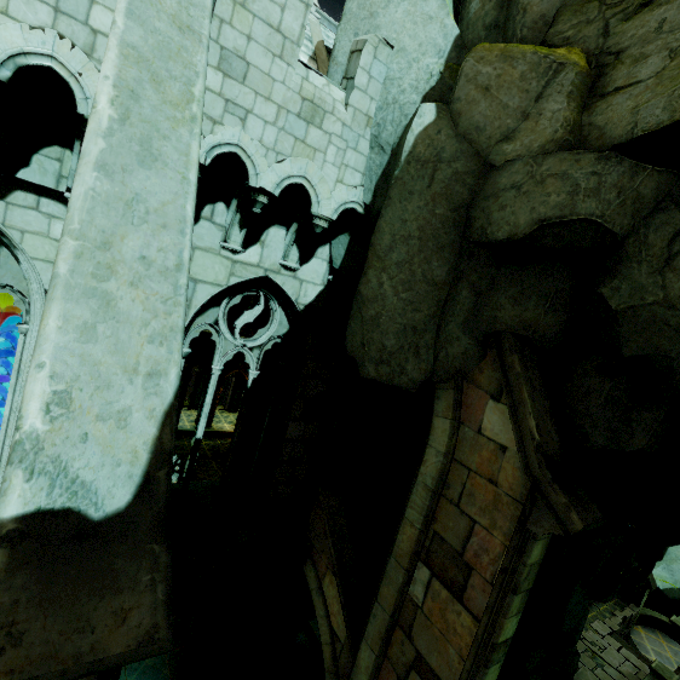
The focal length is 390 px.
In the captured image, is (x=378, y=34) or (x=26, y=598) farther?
(x=378, y=34)

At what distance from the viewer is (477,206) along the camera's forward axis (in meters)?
6.14

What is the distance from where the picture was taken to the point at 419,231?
6.72 meters

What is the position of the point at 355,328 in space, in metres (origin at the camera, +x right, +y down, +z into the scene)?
(0.31, -0.23, 7.57)

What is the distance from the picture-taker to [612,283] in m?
5.13

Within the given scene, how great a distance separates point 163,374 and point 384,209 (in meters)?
5.22

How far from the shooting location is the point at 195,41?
417 centimetres

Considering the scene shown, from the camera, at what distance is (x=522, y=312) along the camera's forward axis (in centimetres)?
603

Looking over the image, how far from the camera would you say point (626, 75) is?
5.18m

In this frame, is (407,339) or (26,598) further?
(407,339)

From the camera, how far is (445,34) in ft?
22.3

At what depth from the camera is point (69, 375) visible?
8.23 feet

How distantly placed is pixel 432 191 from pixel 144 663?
1481 cm

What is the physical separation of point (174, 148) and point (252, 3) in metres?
3.91

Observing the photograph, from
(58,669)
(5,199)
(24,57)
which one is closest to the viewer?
(58,669)

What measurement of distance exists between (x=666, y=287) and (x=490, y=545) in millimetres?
4424

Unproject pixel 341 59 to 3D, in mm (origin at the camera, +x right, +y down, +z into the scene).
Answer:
(49, -5437, 7438)

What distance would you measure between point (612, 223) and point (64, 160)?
783 centimetres

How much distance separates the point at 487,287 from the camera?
6293 millimetres

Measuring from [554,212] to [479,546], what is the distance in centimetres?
515

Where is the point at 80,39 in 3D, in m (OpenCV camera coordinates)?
(-3.24, -3.77, 4.89)

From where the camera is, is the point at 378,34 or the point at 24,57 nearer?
the point at 24,57

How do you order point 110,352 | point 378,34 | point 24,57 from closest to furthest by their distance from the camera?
point 110,352 < point 24,57 < point 378,34
